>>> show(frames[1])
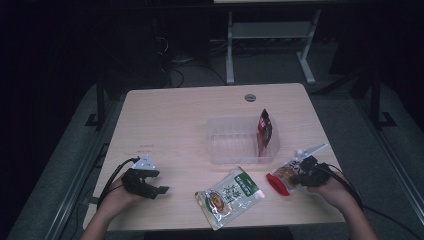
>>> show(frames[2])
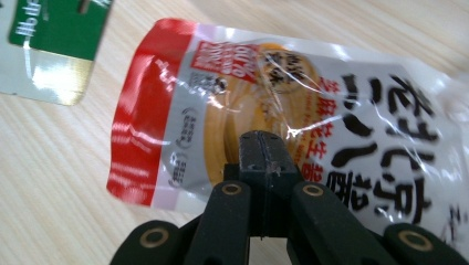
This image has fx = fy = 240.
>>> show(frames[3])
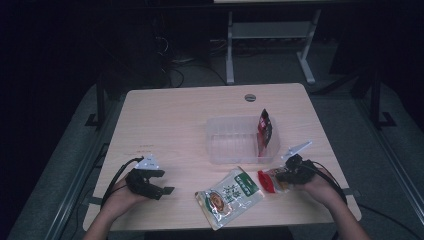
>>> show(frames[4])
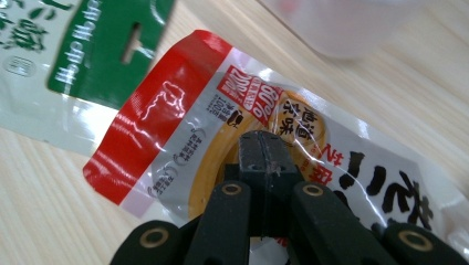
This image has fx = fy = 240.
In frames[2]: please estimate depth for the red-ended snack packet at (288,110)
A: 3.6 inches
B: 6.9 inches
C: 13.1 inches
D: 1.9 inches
A
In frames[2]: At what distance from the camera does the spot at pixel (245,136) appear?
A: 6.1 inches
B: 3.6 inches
B
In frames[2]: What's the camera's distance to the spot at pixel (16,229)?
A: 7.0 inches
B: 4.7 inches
B
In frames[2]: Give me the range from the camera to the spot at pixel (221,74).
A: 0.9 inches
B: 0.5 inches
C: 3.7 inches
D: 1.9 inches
C
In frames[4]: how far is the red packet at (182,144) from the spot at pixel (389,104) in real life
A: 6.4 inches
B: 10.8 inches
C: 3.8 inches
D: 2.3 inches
C
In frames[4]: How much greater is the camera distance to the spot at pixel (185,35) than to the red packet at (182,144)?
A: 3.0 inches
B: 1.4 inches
B
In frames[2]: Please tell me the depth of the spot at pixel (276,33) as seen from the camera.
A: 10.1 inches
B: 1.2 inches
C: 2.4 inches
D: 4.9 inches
D
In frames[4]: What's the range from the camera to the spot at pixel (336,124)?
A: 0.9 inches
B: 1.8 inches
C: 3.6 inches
C
